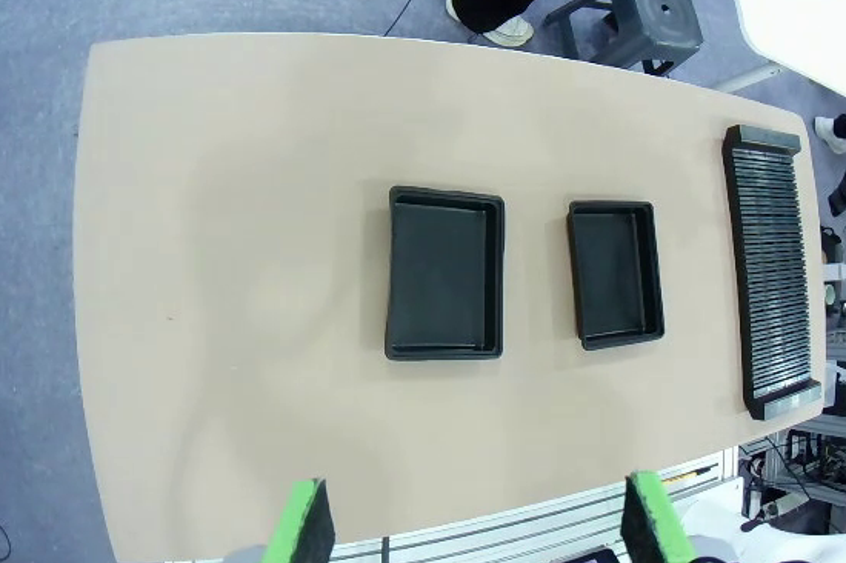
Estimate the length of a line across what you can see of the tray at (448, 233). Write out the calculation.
Real size ≈ 13.0 cm
Edge pixels: (390, 272), (501, 274)
Size in the image = sqrt((501 - 390)^2 + (274 - 272)^2) = 111 px
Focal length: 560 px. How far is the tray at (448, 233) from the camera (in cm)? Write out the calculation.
Distance = focal length * real size / size in the image = 560 * 13.0 / 111 = 65.6 cm
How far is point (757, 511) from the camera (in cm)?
211.1
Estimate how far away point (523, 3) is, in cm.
135.2
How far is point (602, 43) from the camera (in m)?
1.729
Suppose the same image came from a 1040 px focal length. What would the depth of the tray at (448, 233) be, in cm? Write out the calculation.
Distance = focal length * real size / size in the image = 1040 * 13.0 / 111 = 121.8 cm
